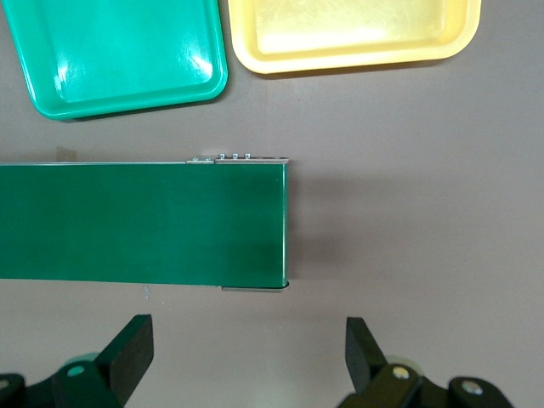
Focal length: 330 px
Question: does the gripper need to shift right to line up with the yellow tray at (280,36)
Reply YES or NO.
Answer: YES.

Question: Teleop check — nudging the hand 0.2m forward, would it still be short of the green tray at (97,57)? Reply YES or NO.
Answer: YES.

Question: Move the end effector until it points at the green tray at (97,57) — how far in each direction, sideways and vertical?
Answer: The move is 0.209m to the left and 0.216m up.

Question: In the gripper's camera frame: up or down to point at the yellow tray at (280,36)?
Answer: I'd say up.

